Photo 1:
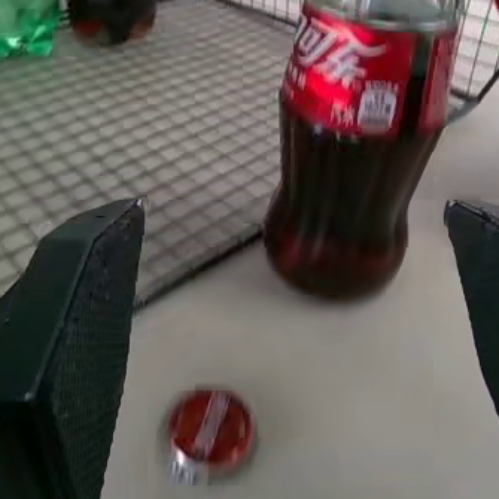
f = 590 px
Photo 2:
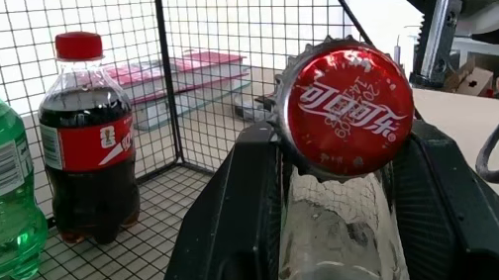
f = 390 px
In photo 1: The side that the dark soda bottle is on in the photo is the right.
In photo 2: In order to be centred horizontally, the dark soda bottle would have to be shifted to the right.
